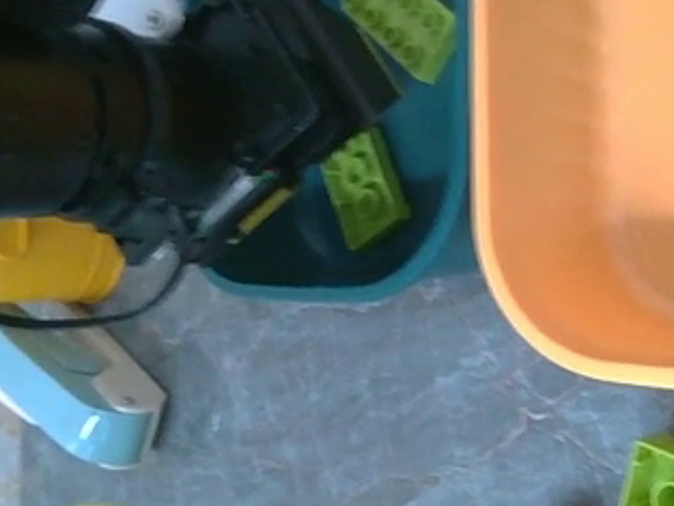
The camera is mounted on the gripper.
### For my depth test, please say which of the spot at pixel (x=97, y=244) and the spot at pixel (x=313, y=3) is the farther object.
spot at pixel (x=97, y=244)

### Need depth of the light orange tray at (x=507, y=257) from the camera. [centimetres] Digits only.
26.0

### What is the distance between the camera and the spot at pixel (x=330, y=197)? [centimetres] Digits only.
38.7

### The spot at pixel (x=636, y=371) is it farther from camera than the spot at pixel (x=520, y=502)? Return a boolean.
False

